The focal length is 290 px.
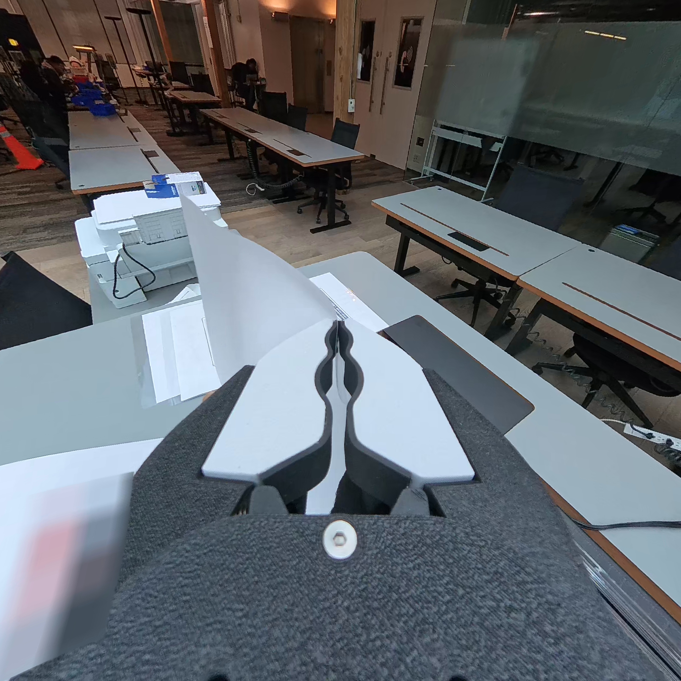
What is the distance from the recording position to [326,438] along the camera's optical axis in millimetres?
72

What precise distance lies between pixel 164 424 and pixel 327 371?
380mm

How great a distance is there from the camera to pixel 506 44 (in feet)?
10.58

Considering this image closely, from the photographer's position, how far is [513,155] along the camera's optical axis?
3.75m

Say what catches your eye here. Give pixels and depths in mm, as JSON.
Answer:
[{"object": "white sheet", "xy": [254, 291], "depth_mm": 159}]

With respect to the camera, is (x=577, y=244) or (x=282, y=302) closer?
(x=282, y=302)

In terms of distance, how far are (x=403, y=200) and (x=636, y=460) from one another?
2.23 meters

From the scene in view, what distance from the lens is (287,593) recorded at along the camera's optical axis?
43 mm

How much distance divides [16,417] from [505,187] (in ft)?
8.89

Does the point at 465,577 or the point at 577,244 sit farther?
the point at 577,244

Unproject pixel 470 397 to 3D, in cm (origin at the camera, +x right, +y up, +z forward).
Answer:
(20.1, -8.8, 44.1)

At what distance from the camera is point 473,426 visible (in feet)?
0.25

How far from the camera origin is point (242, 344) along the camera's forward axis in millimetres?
171

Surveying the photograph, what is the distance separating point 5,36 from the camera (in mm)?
4550

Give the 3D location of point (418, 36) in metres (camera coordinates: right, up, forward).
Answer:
(1.202, 4.670, 4.392)

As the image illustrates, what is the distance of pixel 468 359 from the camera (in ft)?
1.64

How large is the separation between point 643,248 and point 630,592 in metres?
4.03

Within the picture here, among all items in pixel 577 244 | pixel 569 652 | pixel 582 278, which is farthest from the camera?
pixel 577 244
